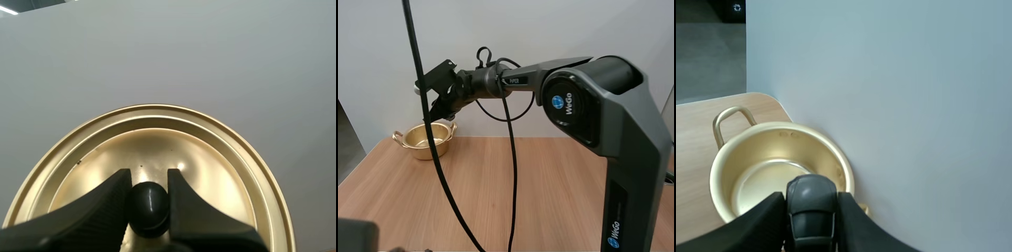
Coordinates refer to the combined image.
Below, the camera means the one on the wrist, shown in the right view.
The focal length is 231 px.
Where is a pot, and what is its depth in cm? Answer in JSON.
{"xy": [735, 166], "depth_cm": 29.8}
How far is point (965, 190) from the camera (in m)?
0.193
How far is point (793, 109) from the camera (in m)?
0.405
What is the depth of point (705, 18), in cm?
173.9
